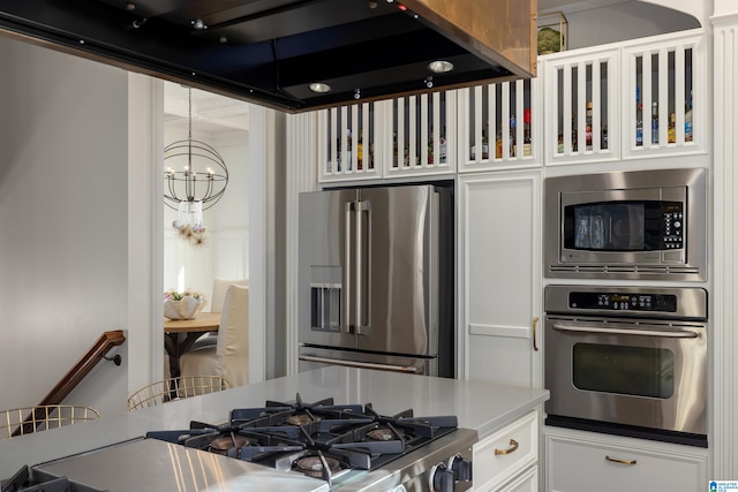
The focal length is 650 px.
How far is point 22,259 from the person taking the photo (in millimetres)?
4262

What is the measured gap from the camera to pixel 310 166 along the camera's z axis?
3770mm

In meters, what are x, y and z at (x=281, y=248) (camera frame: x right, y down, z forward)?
(-0.55, 0.01, 4.10)

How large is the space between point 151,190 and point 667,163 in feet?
8.83

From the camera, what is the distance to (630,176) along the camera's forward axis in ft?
9.37

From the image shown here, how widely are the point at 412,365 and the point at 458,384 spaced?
0.92 meters

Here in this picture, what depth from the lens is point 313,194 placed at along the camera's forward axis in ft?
11.5

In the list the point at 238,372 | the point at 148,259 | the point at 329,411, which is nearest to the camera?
the point at 329,411

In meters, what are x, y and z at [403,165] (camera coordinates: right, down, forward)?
(0.18, -0.43, 3.50)

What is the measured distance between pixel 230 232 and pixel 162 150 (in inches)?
167

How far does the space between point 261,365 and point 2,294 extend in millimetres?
1888

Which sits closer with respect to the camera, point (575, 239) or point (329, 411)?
point (329, 411)

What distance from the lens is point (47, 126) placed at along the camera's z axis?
4.11 metres

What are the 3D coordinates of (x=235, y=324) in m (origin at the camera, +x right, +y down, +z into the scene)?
(-1.02, 0.60, 4.98)

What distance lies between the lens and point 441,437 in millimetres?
1567

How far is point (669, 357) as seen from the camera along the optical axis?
277 cm

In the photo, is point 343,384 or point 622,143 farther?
point 622,143

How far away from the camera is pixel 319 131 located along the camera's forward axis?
149 inches

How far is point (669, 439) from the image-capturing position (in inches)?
109

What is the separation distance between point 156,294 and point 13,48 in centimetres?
202

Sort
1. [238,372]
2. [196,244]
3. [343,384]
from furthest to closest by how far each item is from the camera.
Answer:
1. [196,244]
2. [238,372]
3. [343,384]

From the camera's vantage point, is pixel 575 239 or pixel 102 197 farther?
pixel 102 197

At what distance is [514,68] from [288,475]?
3.80 feet
